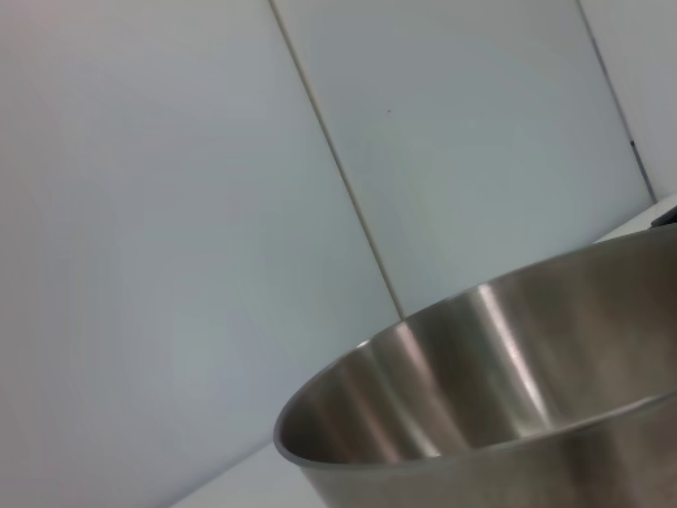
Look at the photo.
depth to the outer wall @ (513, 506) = 0.219 m
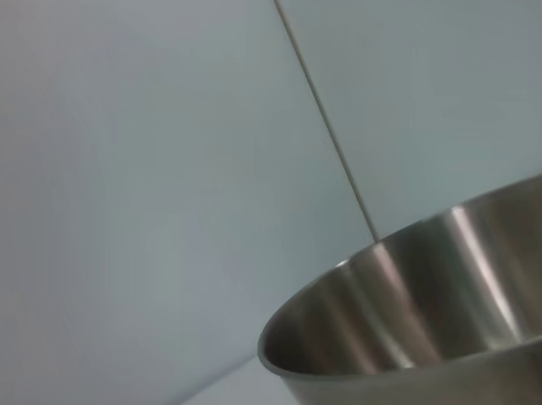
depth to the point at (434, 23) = 0.782 m
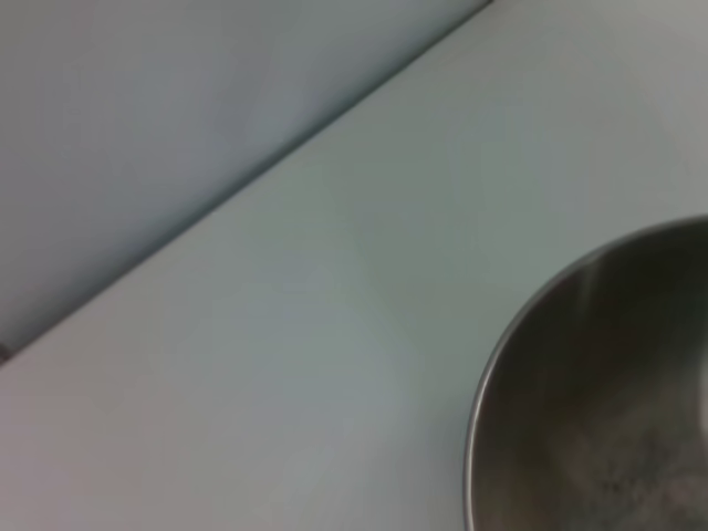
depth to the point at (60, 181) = 0.315 m
